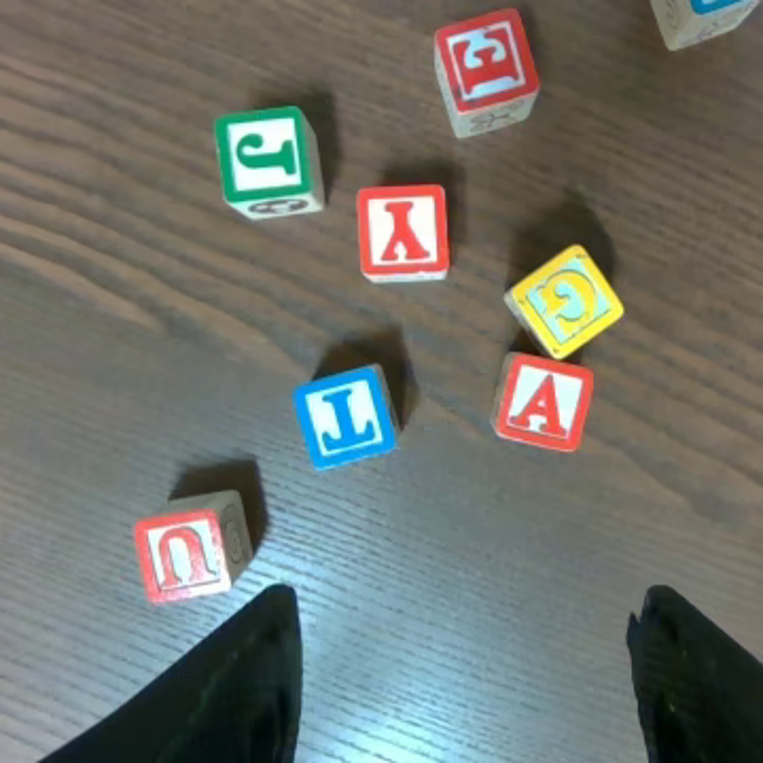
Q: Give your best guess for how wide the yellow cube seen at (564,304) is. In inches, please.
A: Approximately 1.2 inches.
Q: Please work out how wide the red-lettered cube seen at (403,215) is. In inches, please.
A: Approximately 1.2 inches.
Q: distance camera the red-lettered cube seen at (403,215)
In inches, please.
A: Approximately 9.3 inches.
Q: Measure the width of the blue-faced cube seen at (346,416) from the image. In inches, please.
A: Approximately 1.3 inches.
